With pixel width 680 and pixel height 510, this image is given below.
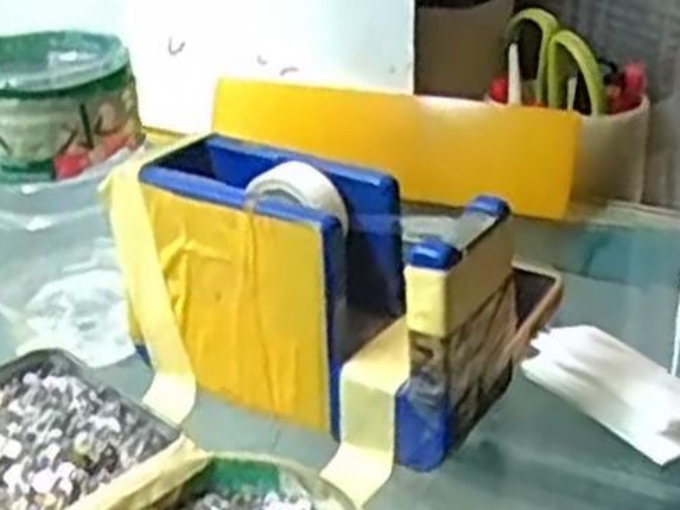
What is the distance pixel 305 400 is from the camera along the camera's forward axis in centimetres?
36.3

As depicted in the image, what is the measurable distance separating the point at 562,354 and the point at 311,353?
0.323ft

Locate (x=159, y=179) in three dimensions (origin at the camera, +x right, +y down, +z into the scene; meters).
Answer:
(-0.060, -0.025, 0.368)

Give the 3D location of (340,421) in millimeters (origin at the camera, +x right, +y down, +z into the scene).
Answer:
(0, 54, 358)

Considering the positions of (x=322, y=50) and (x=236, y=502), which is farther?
(x=322, y=50)

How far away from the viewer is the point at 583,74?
54.0 centimetres

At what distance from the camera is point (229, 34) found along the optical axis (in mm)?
584

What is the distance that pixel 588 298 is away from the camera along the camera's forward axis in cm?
56.5

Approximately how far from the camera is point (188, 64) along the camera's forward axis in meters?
0.610

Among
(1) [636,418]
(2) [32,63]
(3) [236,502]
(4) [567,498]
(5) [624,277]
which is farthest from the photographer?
(4) [567,498]

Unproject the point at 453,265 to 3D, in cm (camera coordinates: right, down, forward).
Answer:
(3.2, 0.3, 31.3)

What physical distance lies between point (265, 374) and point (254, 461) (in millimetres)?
44

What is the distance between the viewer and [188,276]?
37.1 centimetres

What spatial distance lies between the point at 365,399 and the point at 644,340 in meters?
0.263

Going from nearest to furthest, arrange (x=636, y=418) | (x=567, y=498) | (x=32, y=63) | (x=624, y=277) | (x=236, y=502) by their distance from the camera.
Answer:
(x=236, y=502)
(x=636, y=418)
(x=32, y=63)
(x=624, y=277)
(x=567, y=498)

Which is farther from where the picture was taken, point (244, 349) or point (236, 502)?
point (244, 349)

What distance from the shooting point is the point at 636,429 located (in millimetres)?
362

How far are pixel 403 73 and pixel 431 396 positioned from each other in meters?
0.251

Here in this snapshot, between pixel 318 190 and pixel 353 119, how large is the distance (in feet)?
0.634

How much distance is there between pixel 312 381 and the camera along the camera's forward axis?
357 mm

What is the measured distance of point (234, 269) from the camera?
358 mm

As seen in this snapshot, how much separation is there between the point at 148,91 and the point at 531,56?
21.9cm

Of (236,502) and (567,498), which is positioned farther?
(567,498)
